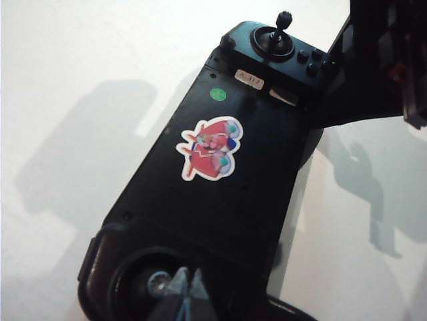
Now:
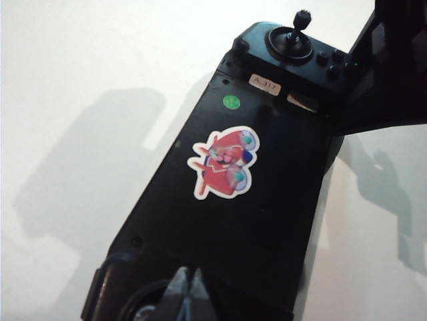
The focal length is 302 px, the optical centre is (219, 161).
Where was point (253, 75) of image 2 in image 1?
[238, 70]
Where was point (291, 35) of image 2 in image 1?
[274, 34]
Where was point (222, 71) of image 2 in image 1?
[210, 65]
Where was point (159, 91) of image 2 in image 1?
[151, 83]
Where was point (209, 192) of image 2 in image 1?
[196, 174]
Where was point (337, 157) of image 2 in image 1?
[316, 149]
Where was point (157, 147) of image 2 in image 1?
[148, 134]
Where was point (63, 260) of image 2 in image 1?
[60, 232]
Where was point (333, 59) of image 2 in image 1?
[312, 57]
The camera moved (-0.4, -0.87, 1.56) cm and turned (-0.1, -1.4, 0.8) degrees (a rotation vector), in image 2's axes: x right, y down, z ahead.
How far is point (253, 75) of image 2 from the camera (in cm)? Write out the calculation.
Match in image 1: (238, 70)
Lens distortion: small
Without the rotation = (238, 70) rotated by (0.1, 1.4, -0.8) degrees = (244, 69)
Disparity in x = 244 - 253 = -9 px, too small to triangulate
Depth by eye ~ 19.1 cm
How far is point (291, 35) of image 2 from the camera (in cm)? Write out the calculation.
Match in image 1: (274, 34)
Lens distortion: small
Without the rotation = (274, 34) rotated by (0.1, 1.4, -0.8) degrees = (280, 32)
Disparity in x = 280 - 291 = -11 px
Pixels from centre = 280 - 219 = 61 px
Depth = (focal length * move right - pixels from centre * move ahead) / disparity = (302 * (-0.4) - 61 * 1.56) / (-11) = (-120.8 - 95.16) / (-11) = -215.96 / (-11) = 19.6 cm
